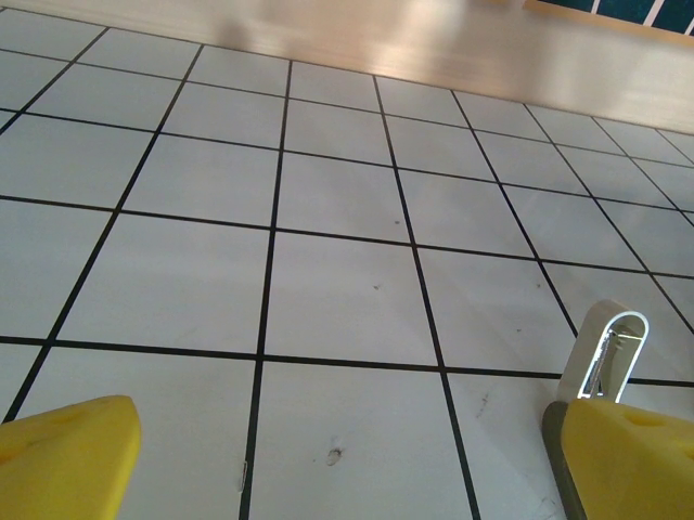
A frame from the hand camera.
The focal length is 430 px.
Of the two, pixel (x=580, y=254) and pixel (x=167, y=273), the one nearest the camera is pixel (x=167, y=273).
Of the two, pixel (x=213, y=52) and pixel (x=80, y=250), the one nearest the camera is pixel (x=80, y=250).
Of the two, pixel (x=414, y=148) and pixel (x=221, y=199), the one nearest the camera is pixel (x=221, y=199).
